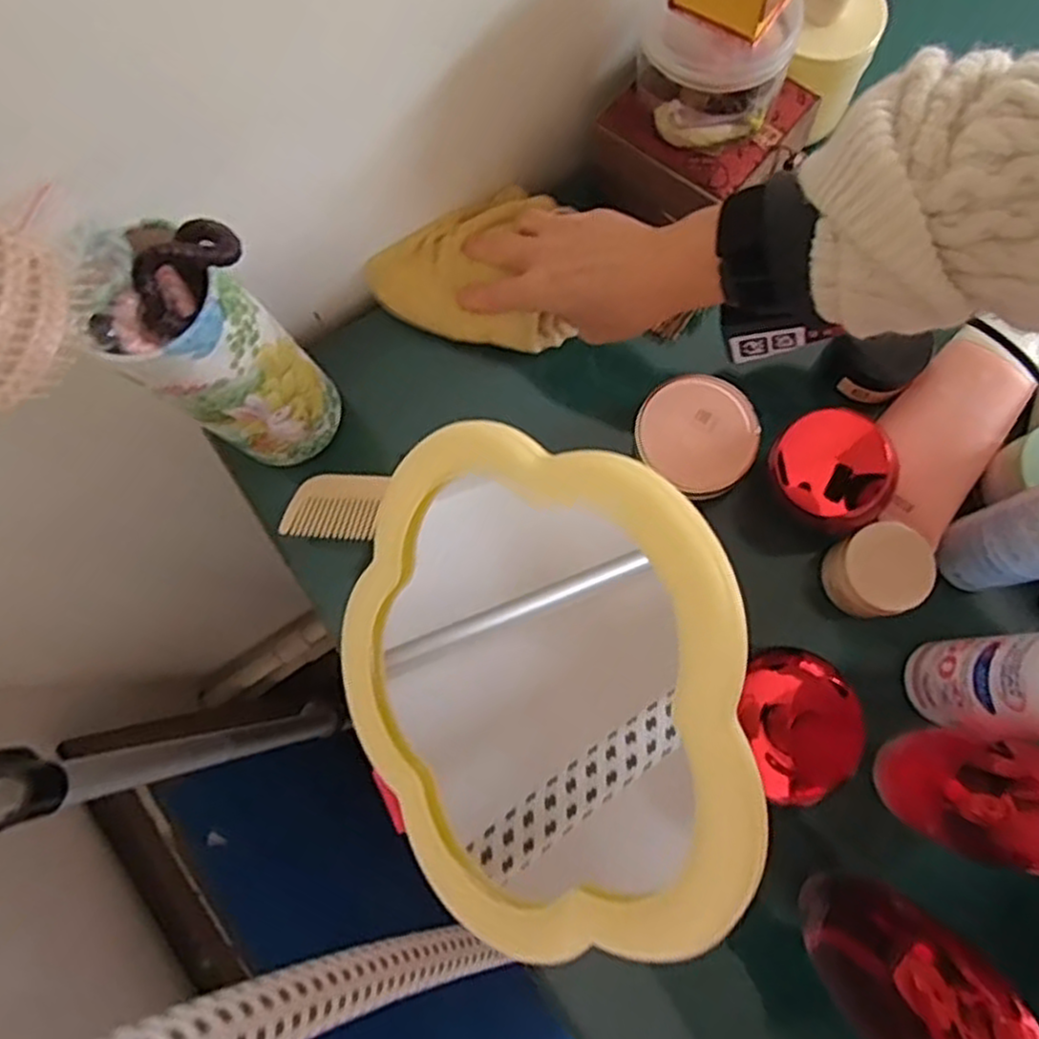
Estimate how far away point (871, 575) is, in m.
0.40
